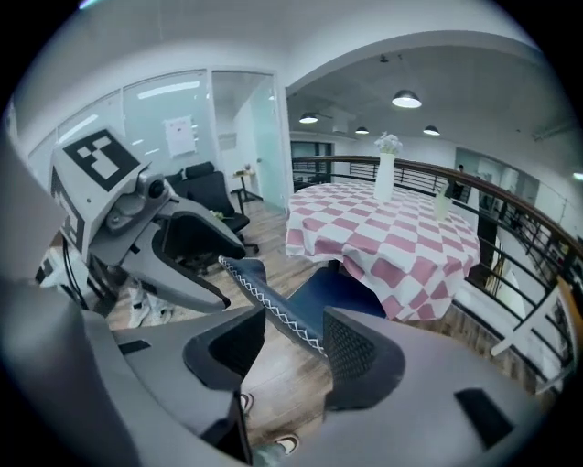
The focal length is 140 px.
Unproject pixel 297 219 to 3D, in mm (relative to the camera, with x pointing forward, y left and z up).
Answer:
(514, -24, 53)

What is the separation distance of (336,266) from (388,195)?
0.505 metres

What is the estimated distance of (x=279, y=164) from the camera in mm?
2114

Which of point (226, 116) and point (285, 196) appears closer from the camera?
point (285, 196)

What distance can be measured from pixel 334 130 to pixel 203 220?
5494mm

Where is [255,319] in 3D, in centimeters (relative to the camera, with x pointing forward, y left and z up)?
(8.0, 2.3, -5.6)

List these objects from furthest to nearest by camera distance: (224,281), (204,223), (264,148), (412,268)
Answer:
(264,148) > (224,281) > (412,268) > (204,223)

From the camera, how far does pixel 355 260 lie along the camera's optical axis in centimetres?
35.6

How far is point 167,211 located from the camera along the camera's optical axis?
113 millimetres

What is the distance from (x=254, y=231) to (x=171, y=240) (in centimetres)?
198.3

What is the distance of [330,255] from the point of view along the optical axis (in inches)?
15.50

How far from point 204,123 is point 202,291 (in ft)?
6.915

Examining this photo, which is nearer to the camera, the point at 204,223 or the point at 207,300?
the point at 207,300

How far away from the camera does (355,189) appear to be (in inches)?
33.78

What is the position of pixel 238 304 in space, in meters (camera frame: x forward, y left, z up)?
(0.995, 0.429, -0.568)

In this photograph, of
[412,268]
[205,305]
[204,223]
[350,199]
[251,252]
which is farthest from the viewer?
[251,252]

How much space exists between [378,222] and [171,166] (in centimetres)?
200.2

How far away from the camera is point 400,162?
945 mm

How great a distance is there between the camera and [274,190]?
2.568m

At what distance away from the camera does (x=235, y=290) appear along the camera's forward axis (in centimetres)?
111.4

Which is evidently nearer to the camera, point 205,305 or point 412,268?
point 205,305

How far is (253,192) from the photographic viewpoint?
12.292 ft

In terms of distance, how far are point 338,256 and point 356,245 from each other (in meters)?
0.068
